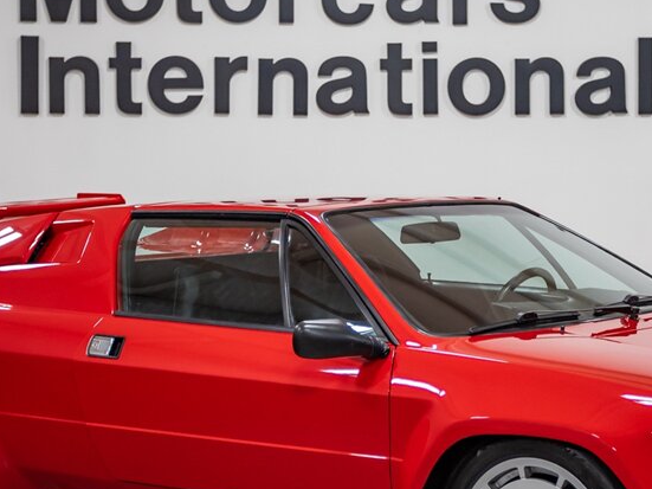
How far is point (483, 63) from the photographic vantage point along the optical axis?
336 inches

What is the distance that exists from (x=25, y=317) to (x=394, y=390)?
151 centimetres

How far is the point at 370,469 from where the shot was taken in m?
3.93

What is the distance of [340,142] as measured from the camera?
858 centimetres

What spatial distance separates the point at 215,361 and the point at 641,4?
5160 millimetres

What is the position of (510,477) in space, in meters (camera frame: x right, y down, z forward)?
(0.49, 0.62, 3.69)

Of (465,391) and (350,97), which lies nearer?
(465,391)

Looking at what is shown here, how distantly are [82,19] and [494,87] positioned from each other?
98.3 inches

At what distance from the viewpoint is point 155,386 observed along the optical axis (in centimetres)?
437

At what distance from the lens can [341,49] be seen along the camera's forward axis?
8567mm

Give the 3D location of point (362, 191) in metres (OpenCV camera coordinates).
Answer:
(0.23, -0.32, 8.61)

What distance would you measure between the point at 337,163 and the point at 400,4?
40.4 inches

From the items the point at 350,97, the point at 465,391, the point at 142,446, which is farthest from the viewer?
the point at 350,97

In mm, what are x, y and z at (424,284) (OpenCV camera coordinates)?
(294, 121, 4202)

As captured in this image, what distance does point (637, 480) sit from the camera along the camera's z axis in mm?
3401

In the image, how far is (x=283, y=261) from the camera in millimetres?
4338

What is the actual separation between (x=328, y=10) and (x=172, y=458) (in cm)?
468

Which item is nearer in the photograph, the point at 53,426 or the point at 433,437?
the point at 433,437

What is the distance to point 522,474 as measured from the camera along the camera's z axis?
365 centimetres

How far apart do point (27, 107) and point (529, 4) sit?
3081 mm

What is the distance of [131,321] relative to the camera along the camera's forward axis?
453 centimetres

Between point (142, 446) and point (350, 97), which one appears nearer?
point (142, 446)

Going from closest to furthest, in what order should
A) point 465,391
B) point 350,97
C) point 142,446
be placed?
point 465,391
point 142,446
point 350,97
